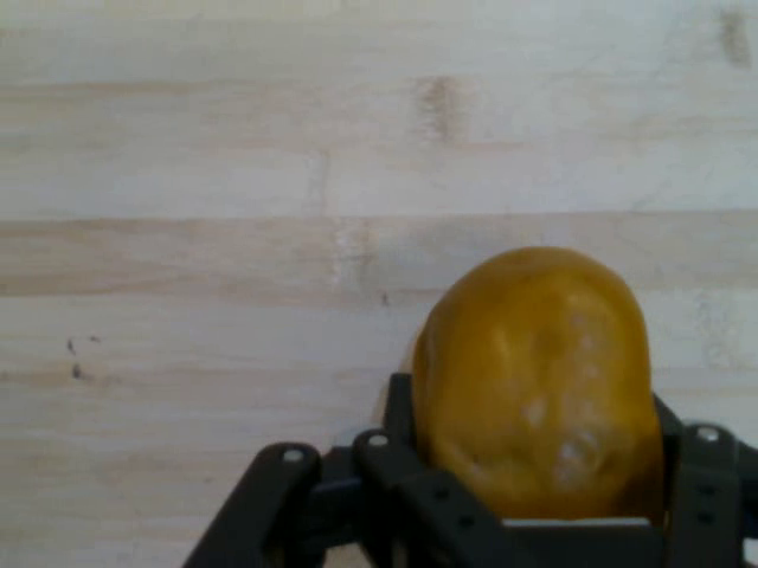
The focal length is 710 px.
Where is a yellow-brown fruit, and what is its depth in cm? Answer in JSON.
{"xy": [535, 402], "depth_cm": 13.7}
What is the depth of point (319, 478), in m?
0.134
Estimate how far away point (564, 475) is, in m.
0.133
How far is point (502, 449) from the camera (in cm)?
13.7
